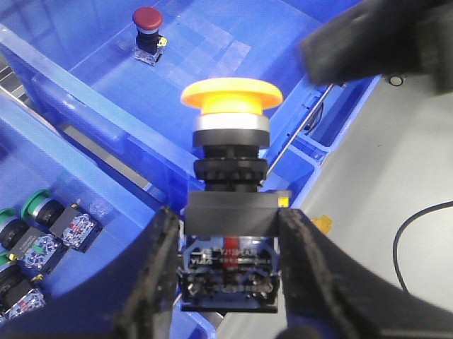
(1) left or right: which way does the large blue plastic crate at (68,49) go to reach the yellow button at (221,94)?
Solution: Right
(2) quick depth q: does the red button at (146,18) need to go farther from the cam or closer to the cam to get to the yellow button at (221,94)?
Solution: Closer
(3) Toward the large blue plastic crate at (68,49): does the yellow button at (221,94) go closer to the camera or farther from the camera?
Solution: Farther
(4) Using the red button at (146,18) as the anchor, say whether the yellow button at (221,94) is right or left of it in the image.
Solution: Right
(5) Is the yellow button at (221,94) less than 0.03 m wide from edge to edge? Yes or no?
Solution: Yes
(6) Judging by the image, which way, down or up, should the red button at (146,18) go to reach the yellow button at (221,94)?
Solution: Down
